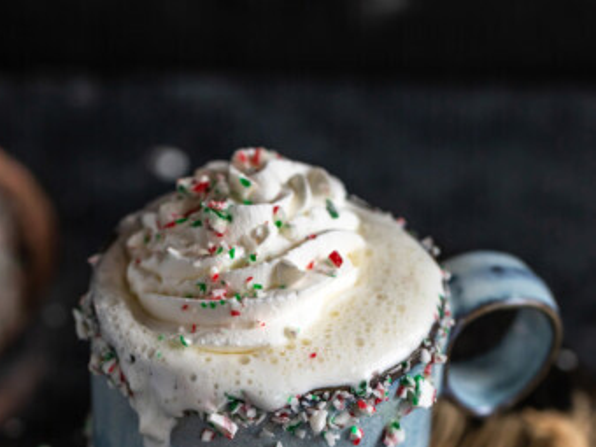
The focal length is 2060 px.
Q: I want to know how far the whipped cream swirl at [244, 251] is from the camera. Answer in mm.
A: 470
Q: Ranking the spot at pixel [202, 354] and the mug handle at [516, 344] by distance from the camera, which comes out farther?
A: mug handle at [516, 344]
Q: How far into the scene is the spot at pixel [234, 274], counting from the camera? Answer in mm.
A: 465
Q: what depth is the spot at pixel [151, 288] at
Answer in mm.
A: 470
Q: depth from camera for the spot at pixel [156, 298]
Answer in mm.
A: 465
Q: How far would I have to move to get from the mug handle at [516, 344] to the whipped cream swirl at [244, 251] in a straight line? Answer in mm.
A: 94
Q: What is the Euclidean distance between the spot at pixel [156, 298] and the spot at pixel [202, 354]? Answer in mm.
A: 18
